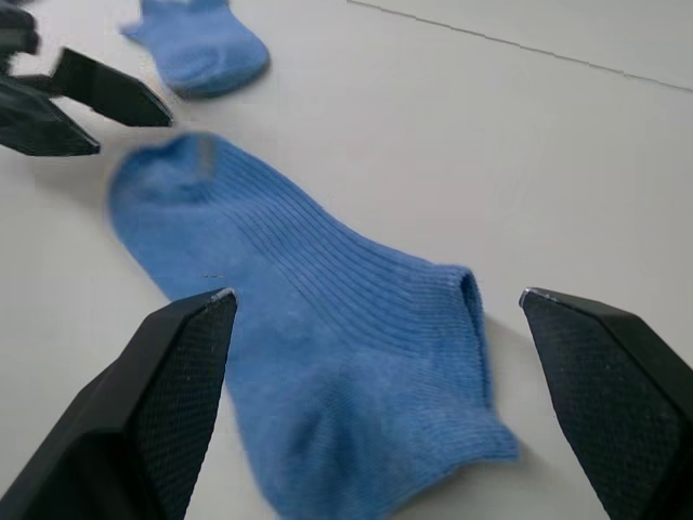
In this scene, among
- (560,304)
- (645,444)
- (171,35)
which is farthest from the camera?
(171,35)

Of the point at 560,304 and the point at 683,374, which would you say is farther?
the point at 560,304

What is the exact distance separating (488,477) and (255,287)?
0.112 metres

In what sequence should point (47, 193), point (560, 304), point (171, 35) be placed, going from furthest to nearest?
point (171, 35) > point (47, 193) > point (560, 304)

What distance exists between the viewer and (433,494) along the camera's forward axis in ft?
0.377

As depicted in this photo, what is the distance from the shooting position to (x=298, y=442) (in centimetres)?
12.9

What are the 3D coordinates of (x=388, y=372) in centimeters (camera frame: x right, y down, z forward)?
(1.4, 3.8, 14.1)

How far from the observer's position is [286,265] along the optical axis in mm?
183

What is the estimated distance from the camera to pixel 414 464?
0.118 meters

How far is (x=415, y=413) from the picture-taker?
0.420 feet

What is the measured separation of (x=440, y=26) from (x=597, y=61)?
0.105 m

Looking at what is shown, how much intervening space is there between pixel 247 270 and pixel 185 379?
118mm

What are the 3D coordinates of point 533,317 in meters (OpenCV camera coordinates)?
(0.044, 0.014, 0.098)

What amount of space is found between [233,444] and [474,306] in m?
0.092

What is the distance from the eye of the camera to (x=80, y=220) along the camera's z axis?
236 mm

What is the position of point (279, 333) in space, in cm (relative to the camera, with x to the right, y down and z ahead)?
(-2.5, 2.9, 16.3)

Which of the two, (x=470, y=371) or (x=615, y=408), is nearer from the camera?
(x=615, y=408)

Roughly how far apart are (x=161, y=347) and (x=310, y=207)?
0.140m

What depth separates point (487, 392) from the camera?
0.129m

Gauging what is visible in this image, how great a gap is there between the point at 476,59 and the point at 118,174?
0.739ft

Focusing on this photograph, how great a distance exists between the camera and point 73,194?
0.828ft

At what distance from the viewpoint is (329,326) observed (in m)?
0.160

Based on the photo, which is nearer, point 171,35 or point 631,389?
point 631,389
